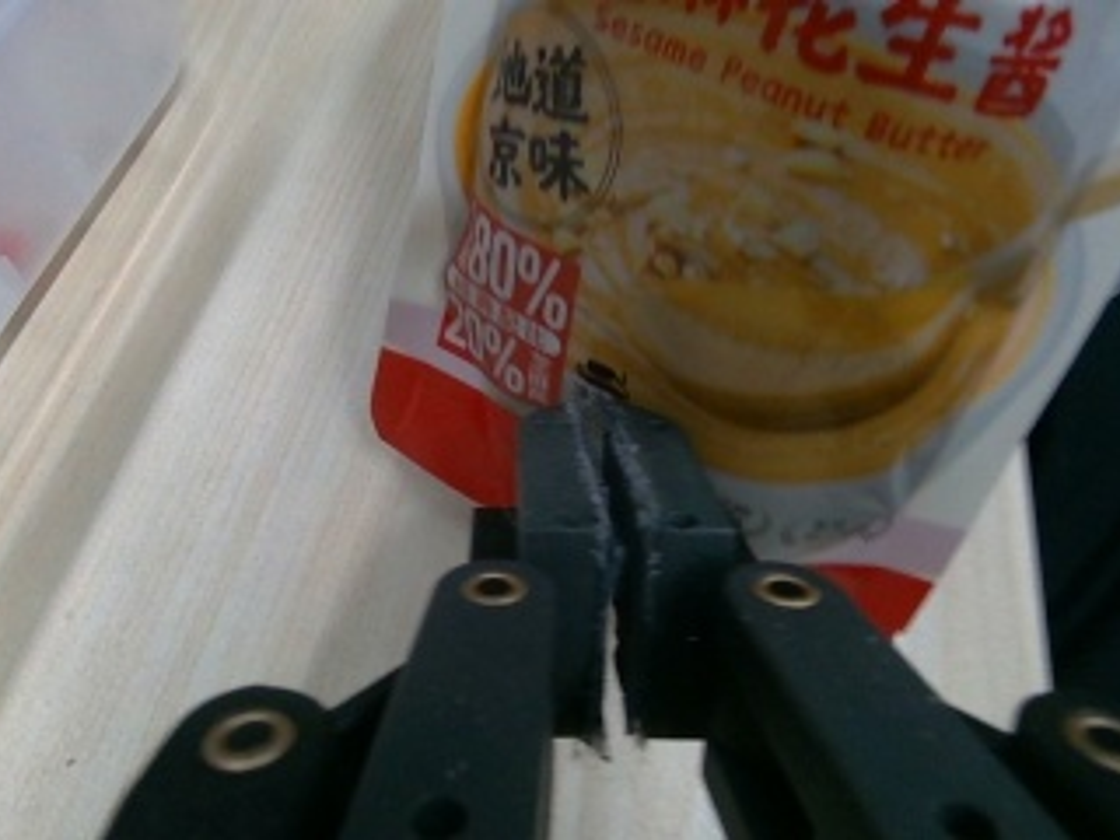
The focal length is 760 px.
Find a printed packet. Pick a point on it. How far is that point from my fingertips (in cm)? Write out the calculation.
Where the fingertips would meet: pixel (590, 471), depth ~ 11.4 cm
Printed packet: pixel (743, 229), depth ~ 9.7 cm
Forward = object depth - fingertip depth = 9.7 - 11.4 = -1.7 cm
Right of the fingertips ~ 1.8 cm
Down from the fingertips ~ -3.2 cm
Distance = sqrt(forward**2 + right**2 + down**2) = sqrt((-1.7)**2 + 1.8**2 + (-3.2)**2) = 4.0 cm
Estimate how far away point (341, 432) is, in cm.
14.5
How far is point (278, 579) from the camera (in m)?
0.13
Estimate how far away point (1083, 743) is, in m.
0.06
